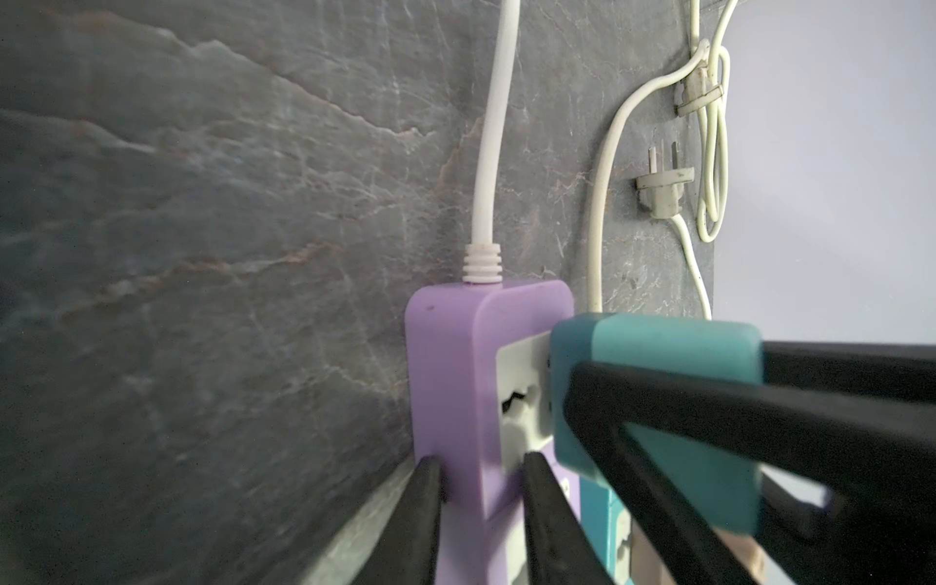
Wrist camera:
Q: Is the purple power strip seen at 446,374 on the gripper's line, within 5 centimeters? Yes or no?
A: yes
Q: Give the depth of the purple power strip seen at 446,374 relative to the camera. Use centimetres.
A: about 9.0 centimeters
